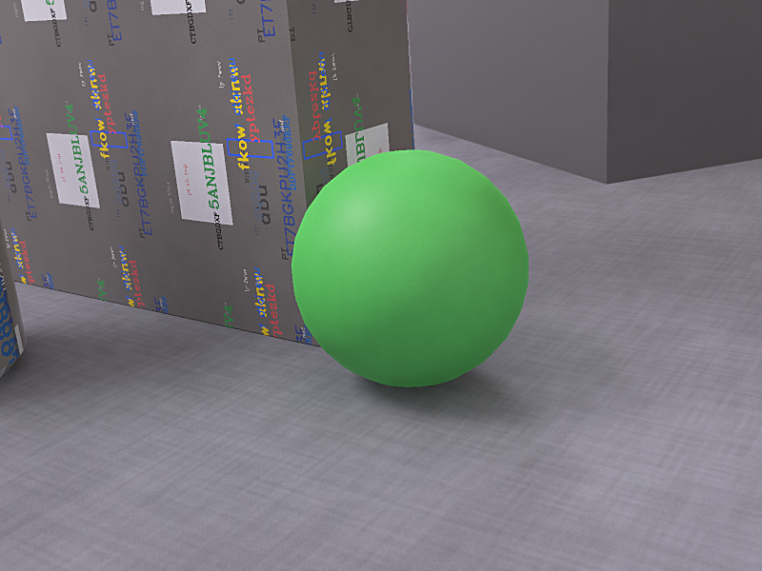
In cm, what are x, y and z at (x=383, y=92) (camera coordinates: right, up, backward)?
(0.1, 6.4, -30.3)

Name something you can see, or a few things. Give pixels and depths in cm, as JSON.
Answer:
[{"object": "ball", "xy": [410, 268], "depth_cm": 22.4}]

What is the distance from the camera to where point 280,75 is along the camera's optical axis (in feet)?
0.88

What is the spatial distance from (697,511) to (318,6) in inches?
6.88

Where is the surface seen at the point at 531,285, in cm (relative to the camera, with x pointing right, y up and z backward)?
(5.6, 0.0, -33.6)

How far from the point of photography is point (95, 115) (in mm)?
322

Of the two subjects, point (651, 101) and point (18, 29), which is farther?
point (651, 101)

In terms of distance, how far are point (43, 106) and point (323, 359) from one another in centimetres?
14.9

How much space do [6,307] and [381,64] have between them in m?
0.14

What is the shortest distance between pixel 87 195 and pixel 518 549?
22.3cm

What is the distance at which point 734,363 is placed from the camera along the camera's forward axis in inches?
10.32

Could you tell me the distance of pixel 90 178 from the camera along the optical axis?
0.33 meters

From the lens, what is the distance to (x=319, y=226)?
0.24 metres

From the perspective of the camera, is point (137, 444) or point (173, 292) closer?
point (137, 444)

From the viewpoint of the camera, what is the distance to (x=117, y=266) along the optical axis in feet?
1.12

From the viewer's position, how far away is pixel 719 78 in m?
0.48

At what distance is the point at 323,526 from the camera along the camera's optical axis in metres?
0.20

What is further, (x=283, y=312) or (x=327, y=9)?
(x=283, y=312)
